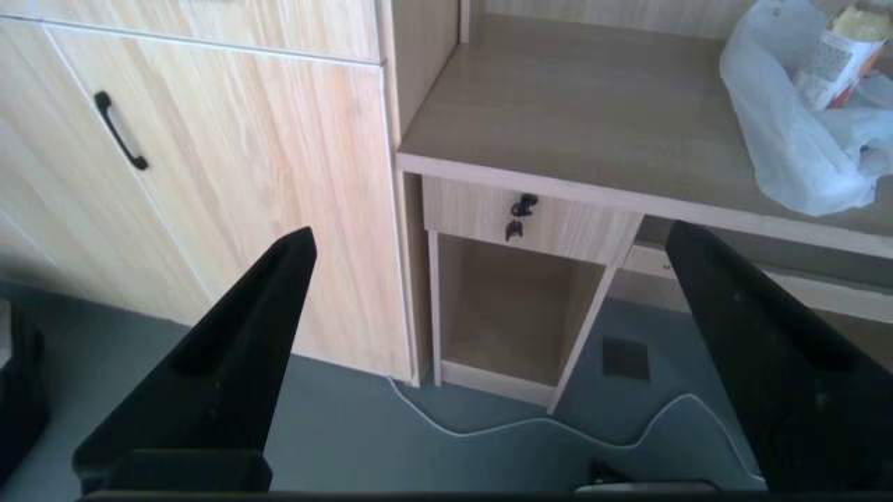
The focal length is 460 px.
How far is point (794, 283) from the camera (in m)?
0.59
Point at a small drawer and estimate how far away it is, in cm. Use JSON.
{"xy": [578, 230], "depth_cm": 62.2}
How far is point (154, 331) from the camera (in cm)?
119.5
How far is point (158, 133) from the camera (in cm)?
64.6
